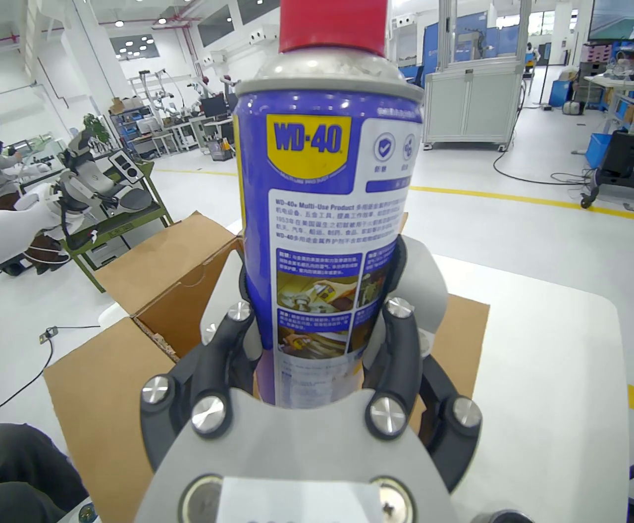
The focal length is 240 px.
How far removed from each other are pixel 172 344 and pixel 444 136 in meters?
3.695

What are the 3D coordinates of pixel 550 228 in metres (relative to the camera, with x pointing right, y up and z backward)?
(1.673, 0.198, -1.454)

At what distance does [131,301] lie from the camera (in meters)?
0.378

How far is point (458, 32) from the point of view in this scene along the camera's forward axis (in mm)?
2577

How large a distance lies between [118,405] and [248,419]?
0.278m

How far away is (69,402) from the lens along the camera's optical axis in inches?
9.71

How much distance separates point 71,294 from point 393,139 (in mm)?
2587

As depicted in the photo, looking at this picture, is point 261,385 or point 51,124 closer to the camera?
point 261,385

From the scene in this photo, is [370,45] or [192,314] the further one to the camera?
[192,314]

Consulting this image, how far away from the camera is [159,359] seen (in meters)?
0.283

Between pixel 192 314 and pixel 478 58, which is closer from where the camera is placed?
pixel 192 314

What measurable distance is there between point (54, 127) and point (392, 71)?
690.0 centimetres

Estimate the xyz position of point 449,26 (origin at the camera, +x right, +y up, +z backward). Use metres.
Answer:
(1.769, 2.787, -2.535)

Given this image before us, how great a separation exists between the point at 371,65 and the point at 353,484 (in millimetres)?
100

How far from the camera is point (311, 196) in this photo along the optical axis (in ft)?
0.215

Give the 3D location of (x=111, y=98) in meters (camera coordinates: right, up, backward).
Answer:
(-3.702, 3.091, -4.312)

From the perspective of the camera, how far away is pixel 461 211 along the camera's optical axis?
1840 millimetres

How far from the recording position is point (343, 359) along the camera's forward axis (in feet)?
0.323

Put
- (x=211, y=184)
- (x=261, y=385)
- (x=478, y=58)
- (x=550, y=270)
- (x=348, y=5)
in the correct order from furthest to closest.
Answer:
(x=211, y=184) > (x=478, y=58) > (x=550, y=270) > (x=261, y=385) > (x=348, y=5)

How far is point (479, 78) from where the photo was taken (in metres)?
2.391

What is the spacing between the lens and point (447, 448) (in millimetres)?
61

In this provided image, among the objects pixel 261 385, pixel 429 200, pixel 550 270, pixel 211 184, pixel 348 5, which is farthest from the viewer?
pixel 211 184

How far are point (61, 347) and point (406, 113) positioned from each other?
2061mm
